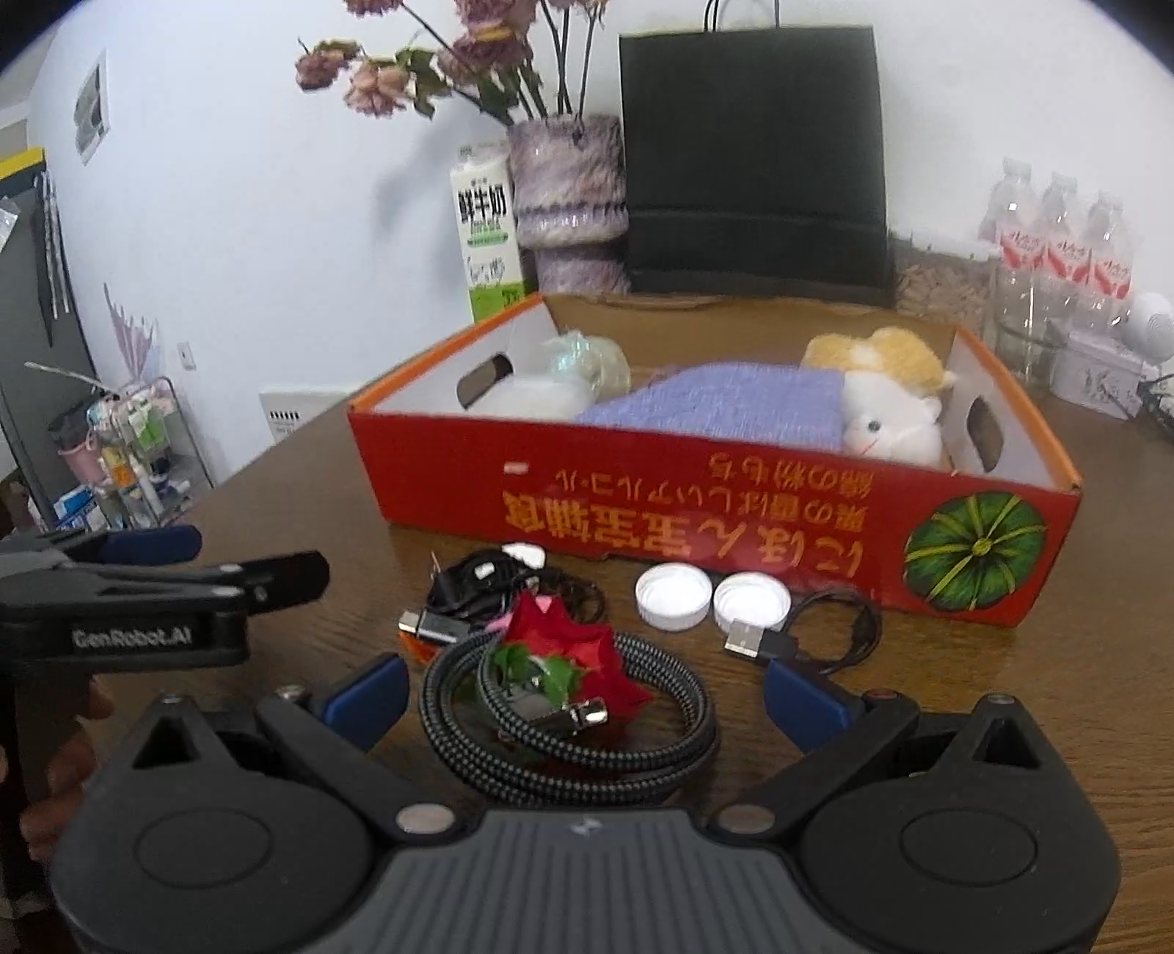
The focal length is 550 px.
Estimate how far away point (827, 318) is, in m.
0.342
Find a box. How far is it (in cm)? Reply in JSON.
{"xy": [808, 518], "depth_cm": 19.0}
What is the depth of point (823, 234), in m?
0.416
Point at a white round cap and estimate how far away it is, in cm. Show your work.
Pixel: (674, 594)
Edges: (636, 597), (710, 597)
Span in pixels = 710 − 636 = 74 px
Actual span ≈ 2.9 cm
Distance = focal length × actual span / span in pixels = 550 × 2.9 / 74 = 21.6 cm
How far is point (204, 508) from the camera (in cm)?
35.0
